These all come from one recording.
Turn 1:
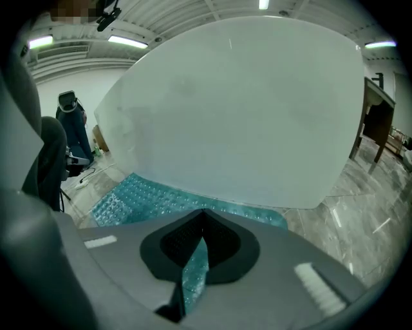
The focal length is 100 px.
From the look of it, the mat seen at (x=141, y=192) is 0.48 meters from the camera.
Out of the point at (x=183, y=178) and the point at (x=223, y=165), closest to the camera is the point at (x=223, y=165).
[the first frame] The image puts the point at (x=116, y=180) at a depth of 0.68 meters.
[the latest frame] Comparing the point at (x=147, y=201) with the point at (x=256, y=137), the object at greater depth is the point at (x=147, y=201).
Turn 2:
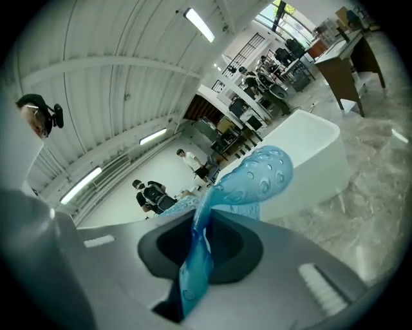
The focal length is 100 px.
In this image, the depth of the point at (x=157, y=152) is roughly 4.21 meters.
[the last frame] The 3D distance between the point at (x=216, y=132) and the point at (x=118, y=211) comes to 4.65 meters.
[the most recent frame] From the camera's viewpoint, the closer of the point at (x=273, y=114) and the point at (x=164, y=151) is the point at (x=273, y=114).
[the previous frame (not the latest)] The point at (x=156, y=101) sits 0.26 meters from the camera.
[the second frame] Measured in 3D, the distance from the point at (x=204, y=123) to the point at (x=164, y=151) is 2.28 meters.
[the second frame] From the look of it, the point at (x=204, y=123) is 4.10 meters from the camera.
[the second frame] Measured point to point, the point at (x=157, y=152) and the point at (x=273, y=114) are 4.84 meters apart.
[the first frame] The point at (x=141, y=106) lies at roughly 0.29 meters from the camera.
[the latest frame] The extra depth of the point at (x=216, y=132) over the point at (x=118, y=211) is 1.77 meters.
